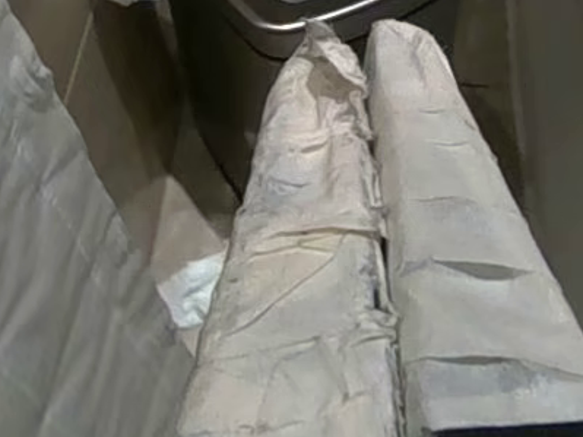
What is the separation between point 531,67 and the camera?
0.881m

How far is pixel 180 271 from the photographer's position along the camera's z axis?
33.37 inches

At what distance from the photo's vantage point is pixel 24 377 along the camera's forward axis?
11.45 inches

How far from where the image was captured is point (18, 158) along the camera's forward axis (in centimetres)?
27.1

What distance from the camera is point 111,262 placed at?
355 millimetres

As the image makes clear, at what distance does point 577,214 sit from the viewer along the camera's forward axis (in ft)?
2.515

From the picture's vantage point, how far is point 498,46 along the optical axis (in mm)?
958

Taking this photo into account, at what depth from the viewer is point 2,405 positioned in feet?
0.906
